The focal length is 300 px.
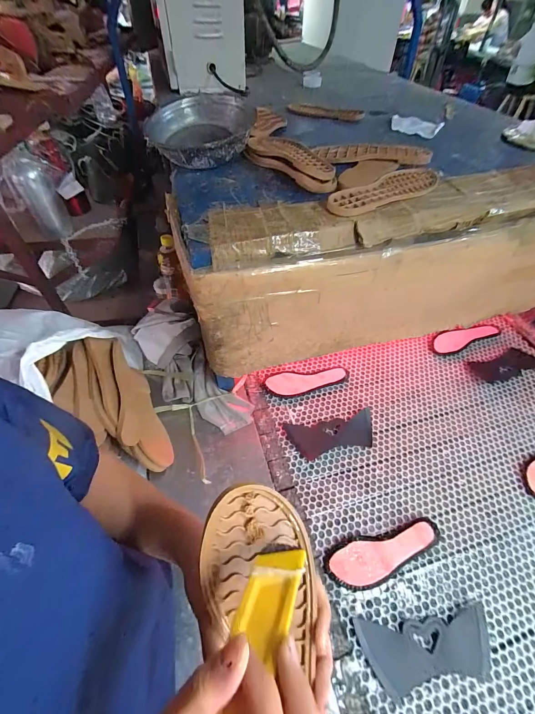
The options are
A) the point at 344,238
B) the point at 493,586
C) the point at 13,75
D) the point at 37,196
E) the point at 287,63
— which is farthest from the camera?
the point at 287,63

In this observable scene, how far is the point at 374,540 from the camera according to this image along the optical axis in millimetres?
573

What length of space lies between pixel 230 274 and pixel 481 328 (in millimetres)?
834

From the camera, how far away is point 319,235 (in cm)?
47.5

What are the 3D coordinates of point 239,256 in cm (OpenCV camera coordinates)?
(-4.3, -15.4, 46.1)

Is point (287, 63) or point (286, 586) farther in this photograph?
point (287, 63)

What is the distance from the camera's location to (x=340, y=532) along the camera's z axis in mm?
584

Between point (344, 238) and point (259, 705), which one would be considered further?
point (344, 238)

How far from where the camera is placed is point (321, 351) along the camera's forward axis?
671 mm

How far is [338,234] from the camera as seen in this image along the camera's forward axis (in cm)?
47.9

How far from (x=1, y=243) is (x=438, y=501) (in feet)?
3.966

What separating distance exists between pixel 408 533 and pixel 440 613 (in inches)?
4.70

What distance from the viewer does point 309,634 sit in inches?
9.06

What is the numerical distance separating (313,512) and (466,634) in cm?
29.8

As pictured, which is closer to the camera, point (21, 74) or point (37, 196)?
point (21, 74)

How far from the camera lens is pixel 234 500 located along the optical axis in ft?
0.773

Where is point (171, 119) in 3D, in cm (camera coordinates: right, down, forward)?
(-20.6, -50.9, 64.6)

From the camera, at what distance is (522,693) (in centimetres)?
45.9

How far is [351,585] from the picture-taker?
20.91 inches

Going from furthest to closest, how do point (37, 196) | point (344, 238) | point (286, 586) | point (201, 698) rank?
point (37, 196)
point (344, 238)
point (286, 586)
point (201, 698)

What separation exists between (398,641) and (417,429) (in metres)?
0.404

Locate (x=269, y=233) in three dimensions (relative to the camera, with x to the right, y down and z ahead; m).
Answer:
(0.002, -0.186, 0.455)

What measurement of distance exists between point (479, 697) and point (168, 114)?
1.172 m
